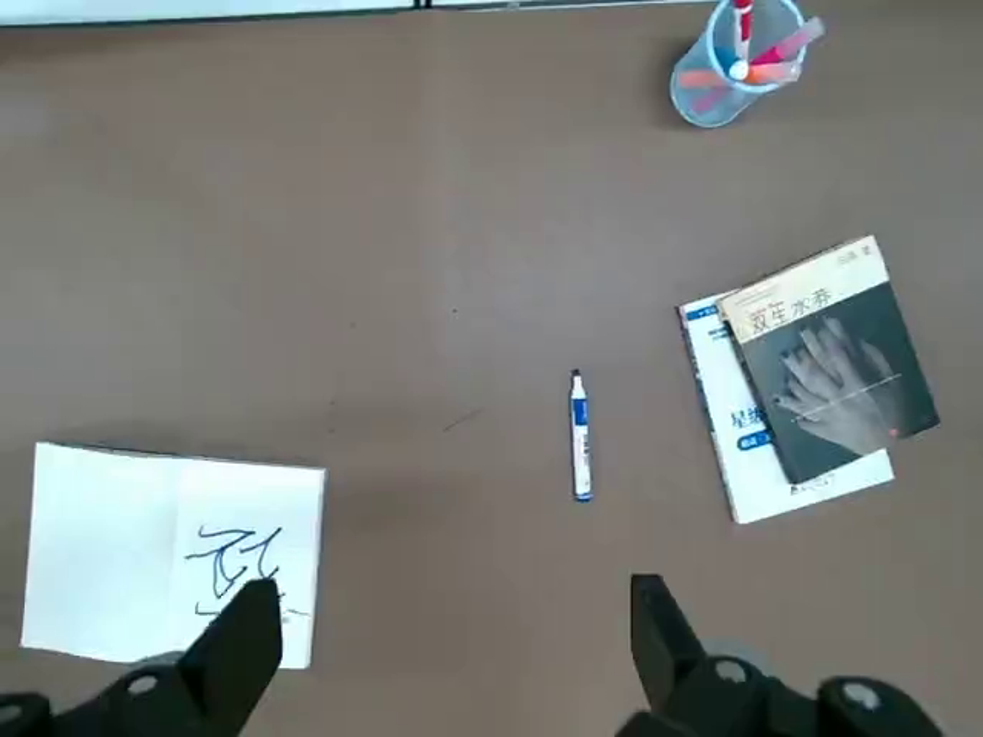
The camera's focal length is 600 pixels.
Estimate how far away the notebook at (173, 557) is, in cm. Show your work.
Real size ~ 19.9 cm
Edge pixels: (166, 649), (181, 458)
Size in the image = sqrt((181 - 166)**2 + (649 - 458)**2) = 192 px
Depth = focal length * real size / size in the image = 600 * 19.9 / 192 = 62.2 cm
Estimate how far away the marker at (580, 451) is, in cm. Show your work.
Real size ~ 13.5 cm
Edge pixels: (576, 370), (583, 500)
Size in the image = sqrt((583 - 576)**2 + (500 - 370)**2) = 130 px
Depth = focal length * real size / size in the image = 600 * 13.5 / 130 = 62.3 cm
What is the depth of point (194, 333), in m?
0.604
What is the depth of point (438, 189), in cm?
60.5
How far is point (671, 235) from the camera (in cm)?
61.4
